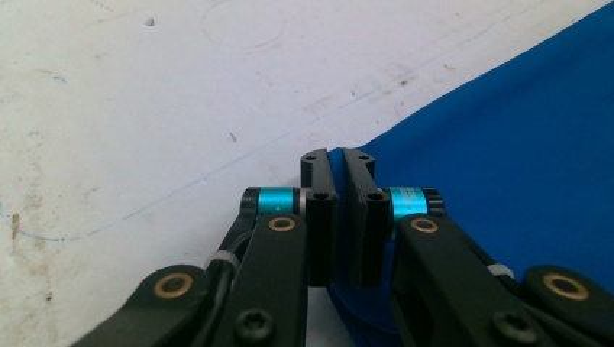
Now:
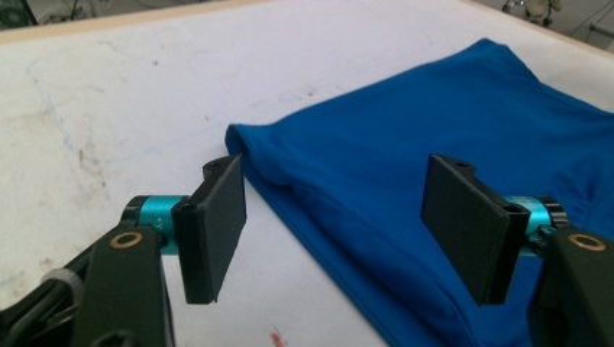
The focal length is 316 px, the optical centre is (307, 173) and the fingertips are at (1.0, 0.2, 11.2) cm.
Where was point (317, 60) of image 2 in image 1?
[407, 13]
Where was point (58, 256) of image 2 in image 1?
out of view
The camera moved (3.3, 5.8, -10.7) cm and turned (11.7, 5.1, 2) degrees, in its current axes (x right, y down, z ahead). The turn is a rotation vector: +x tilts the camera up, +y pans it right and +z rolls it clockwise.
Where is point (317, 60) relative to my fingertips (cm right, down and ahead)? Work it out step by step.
Same point in image 1: (407, 13)
Lens distortion: small
Corrected for the turn = (407, 13) rotated by (-11.7, -5.1, -2) degrees = (366, 87)
Shift in x = 366 - 317 = 49 px
Pixels from centre = 366 - 307 = 59 px
Depth = (focal length * move right - pixels from centre * move ahead) / shift = (316 * 3.3 - 59 * (-10.7)) / 49 = (1042.8 - (-631.3)) / 49 = 1674.1 / 49 = 34.2 cm
Right of the camera ~ 1.1 cm
Down from the camera ~ -12.4 cm
From the fingertips = (right, down, depth) - fingertips = (1.1, -12.4, 34.2) - (1.0, 0.2, 11.2) = (0.1, -12.6, 23.0) cm
Between the fingers? no
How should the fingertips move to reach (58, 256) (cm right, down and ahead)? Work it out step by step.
Same point in image 1: out of view, so can't triangulate
Depth ~ 15.8 cm
Right of the camera ~ -12.6 cm
Down from the camera ~ 4.2 cm
From the fingertips = (right, down, depth) - fingertips = (-12.6, 4.2, 15.8) - (1.0, 0.2, 11.2) = (-13.6, 4.0, 4.6) cm
Between the fingers? no
